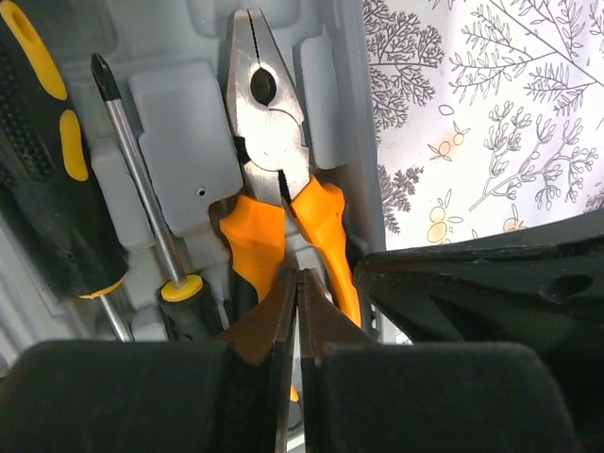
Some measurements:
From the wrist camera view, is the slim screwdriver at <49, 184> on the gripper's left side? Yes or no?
yes
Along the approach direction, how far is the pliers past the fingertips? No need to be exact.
1 inch
